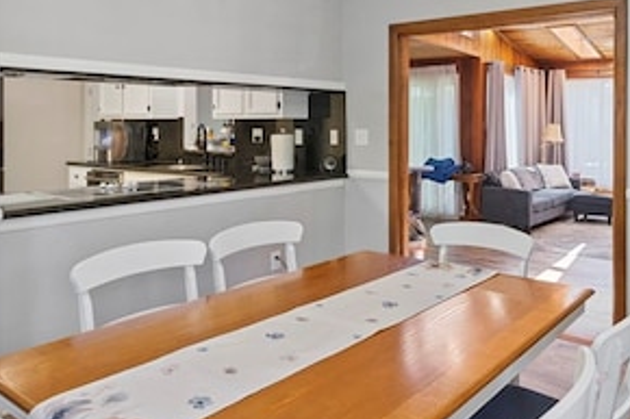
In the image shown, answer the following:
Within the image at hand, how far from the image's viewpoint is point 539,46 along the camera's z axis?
7.65 metres

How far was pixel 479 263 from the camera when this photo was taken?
17.2ft

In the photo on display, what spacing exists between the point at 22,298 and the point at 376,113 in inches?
91.1

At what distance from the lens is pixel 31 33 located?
2.78 m

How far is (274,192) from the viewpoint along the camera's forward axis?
3864 millimetres

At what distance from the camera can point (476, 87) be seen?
24.2 ft

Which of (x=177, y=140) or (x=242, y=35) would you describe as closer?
(x=242, y=35)

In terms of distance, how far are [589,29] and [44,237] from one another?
6.42m

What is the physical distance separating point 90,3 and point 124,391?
2.22 m

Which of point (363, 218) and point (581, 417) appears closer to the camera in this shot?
point (581, 417)

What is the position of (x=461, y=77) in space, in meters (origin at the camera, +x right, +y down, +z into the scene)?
(2.04, -1.83, 7.54)

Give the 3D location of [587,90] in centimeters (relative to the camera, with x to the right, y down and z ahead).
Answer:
(431, -186, 830)

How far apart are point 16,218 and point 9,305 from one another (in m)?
0.37

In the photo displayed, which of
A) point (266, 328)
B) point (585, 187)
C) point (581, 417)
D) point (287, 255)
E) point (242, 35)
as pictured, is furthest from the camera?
point (585, 187)

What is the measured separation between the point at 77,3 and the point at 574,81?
7707mm

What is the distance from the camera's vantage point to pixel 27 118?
13.7 ft

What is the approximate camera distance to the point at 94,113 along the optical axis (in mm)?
4968

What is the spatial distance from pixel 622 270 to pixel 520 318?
1.70 metres

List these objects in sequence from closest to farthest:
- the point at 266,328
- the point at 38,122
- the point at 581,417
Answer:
1. the point at 581,417
2. the point at 266,328
3. the point at 38,122

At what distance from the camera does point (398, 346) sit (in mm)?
1559

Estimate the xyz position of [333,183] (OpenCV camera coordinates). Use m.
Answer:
(0.16, -0.21, 4.22)

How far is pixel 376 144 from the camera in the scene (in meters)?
4.09

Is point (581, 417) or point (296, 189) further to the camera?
point (296, 189)
